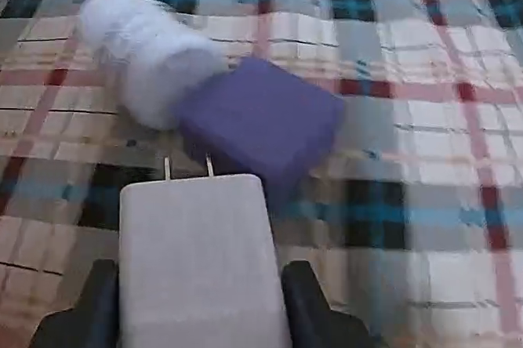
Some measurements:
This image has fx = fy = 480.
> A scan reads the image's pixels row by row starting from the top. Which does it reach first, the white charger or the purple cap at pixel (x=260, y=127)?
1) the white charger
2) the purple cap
2
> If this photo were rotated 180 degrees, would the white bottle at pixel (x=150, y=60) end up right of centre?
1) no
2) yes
2
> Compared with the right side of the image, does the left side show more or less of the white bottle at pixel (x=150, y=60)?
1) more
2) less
1
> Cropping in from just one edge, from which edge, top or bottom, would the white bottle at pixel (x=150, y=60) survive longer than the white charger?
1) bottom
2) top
1
